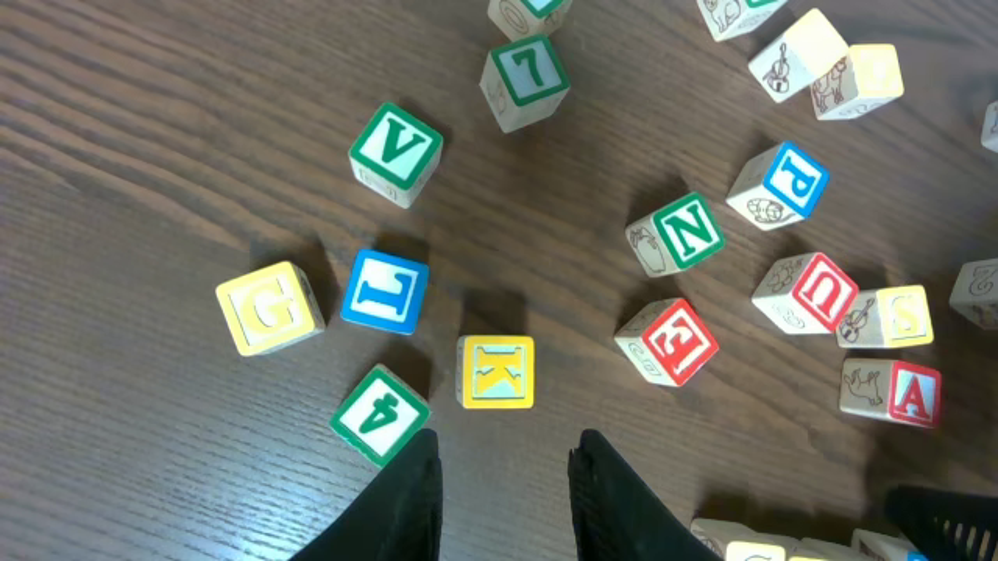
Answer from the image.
### Would the robot find the blue block near (385, 289) too wide for its fingers, which open to 1.5 cm?
Yes

### Which way does the butterfly block near (382, 413) have to go in the picture to reach the blue block near (385, 289)? Up or down?
Up

